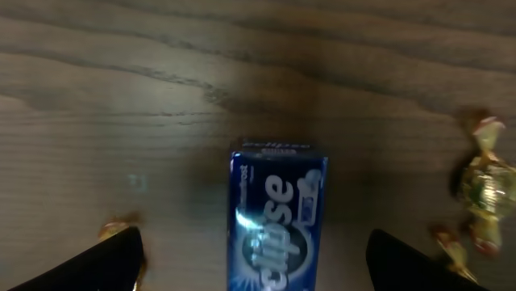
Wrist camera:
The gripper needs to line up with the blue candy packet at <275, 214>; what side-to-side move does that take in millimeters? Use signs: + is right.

7

